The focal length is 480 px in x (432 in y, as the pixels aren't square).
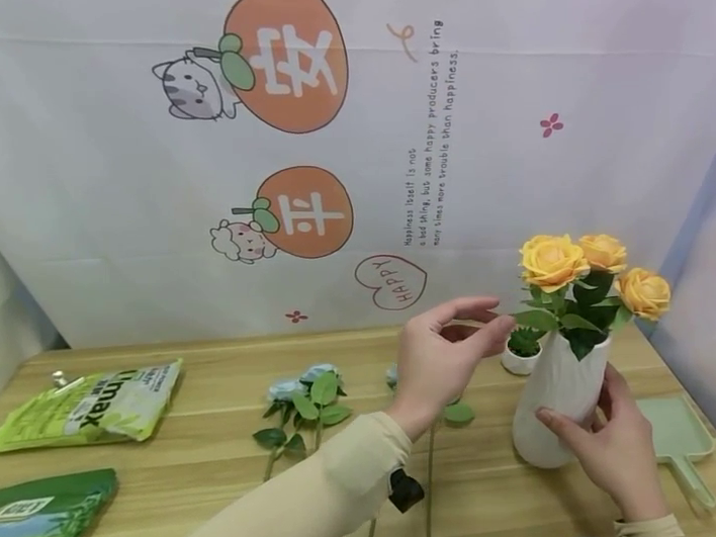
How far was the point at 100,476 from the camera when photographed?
61.7 centimetres

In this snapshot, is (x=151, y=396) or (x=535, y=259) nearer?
(x=535, y=259)

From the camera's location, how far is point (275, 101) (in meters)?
0.557

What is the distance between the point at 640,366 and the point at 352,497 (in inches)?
22.85

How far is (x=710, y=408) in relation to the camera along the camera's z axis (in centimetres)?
65.0

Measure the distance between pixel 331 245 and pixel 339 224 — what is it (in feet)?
0.141

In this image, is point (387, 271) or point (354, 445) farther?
point (387, 271)

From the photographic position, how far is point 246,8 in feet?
1.628

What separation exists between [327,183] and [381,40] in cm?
20.0

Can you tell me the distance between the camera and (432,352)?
43.7cm

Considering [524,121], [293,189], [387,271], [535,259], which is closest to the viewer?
[535,259]

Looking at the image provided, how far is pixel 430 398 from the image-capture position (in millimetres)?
421

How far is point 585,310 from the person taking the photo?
1.502ft

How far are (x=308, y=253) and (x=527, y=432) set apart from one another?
0.398 metres

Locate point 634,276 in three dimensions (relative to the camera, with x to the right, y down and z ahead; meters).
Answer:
(0.251, 0.008, 0.406)

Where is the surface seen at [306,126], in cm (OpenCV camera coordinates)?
(-5.8, -18.3, 57.6)

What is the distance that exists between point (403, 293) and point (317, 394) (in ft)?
0.727

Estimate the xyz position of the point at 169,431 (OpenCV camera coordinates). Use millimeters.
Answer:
(-247, 241, 684)

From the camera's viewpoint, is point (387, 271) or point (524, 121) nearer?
point (524, 121)

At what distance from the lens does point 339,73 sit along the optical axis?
0.534 metres

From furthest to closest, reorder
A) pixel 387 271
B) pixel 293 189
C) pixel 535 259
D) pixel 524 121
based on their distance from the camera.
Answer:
pixel 387 271, pixel 293 189, pixel 524 121, pixel 535 259

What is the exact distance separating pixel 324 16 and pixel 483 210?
1.071ft

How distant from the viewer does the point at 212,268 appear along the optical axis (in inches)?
28.90
